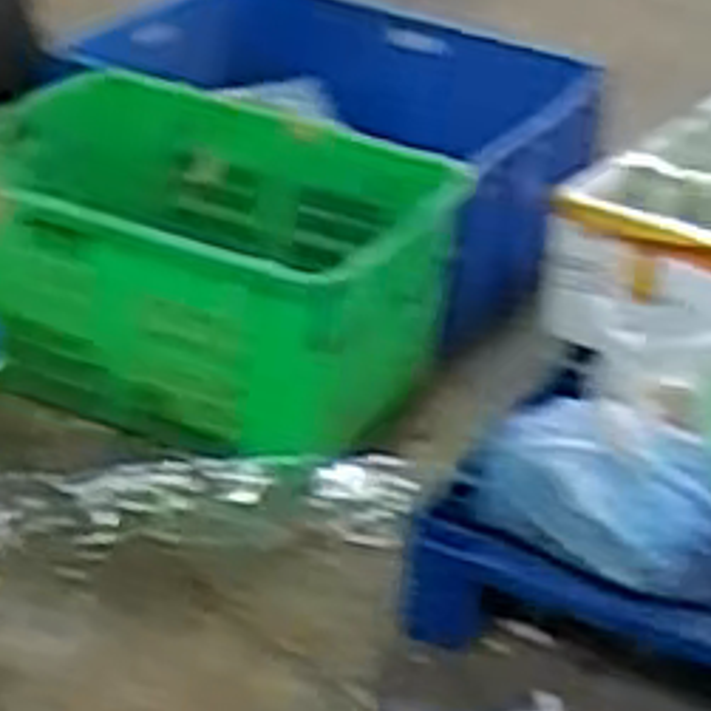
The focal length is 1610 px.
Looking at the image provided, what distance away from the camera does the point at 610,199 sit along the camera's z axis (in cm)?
230.6

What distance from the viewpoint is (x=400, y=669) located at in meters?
2.10

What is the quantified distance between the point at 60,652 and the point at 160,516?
0.23 meters

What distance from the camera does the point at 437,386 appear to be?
250.8 cm

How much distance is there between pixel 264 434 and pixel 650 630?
2.386 ft

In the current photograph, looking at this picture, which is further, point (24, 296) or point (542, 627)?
point (24, 296)

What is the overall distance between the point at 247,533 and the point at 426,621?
0.30m

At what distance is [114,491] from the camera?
7.469ft

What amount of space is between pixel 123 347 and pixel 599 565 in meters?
0.85

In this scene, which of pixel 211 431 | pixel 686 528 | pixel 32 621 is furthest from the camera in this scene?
pixel 211 431

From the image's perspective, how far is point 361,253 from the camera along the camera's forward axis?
254.2 centimetres

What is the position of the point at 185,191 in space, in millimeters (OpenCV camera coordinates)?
(-275, -269, 2679)

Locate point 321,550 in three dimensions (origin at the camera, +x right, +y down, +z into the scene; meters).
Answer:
(-0.045, 0.265, 2.212)

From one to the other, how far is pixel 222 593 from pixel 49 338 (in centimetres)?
53.2

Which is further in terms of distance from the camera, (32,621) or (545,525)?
(32,621)

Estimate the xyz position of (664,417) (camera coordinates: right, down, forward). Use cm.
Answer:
(36.3, 7.4, 188.0)

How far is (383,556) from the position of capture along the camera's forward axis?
7.134ft

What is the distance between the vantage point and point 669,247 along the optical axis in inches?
88.01

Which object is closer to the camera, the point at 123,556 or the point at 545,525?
the point at 545,525

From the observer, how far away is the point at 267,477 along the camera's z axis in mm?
2329

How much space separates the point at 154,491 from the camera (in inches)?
89.95

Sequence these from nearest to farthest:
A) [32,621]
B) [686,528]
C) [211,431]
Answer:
1. [686,528]
2. [32,621]
3. [211,431]

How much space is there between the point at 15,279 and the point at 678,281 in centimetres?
96.7
